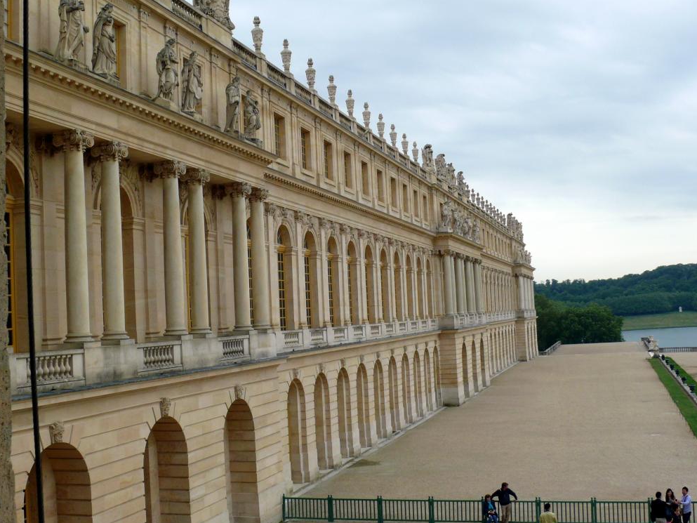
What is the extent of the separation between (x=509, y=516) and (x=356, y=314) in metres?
21.1

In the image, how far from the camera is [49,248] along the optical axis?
19868mm

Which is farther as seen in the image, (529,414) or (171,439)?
(529,414)

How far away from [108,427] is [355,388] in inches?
938

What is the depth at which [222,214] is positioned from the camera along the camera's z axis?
93.2 ft

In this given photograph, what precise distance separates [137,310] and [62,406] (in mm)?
5901

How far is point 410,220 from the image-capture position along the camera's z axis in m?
59.5

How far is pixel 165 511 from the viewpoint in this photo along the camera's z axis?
23118mm

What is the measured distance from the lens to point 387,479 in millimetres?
34990

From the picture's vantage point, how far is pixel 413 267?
5859 centimetres

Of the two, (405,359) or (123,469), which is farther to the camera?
(405,359)

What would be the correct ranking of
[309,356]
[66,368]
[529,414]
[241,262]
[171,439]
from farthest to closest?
[529,414] > [309,356] > [241,262] > [171,439] > [66,368]

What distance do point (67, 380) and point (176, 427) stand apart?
16.5ft

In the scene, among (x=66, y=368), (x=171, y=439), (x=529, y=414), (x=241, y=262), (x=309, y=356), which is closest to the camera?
(x=66, y=368)

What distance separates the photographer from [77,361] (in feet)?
62.5

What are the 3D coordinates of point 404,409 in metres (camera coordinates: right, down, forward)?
(3.67, 9.68, 52.70)

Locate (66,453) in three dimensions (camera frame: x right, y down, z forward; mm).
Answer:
(-6724, 4582, 19109)

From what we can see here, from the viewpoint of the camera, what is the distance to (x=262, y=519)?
27281 mm

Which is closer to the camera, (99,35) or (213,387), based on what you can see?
(99,35)

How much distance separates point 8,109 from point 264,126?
17609 millimetres

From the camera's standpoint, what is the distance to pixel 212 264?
28.0 meters

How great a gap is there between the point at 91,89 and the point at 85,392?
24.8 feet

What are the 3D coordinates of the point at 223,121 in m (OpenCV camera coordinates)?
(-4.50, -5.03, 28.98)
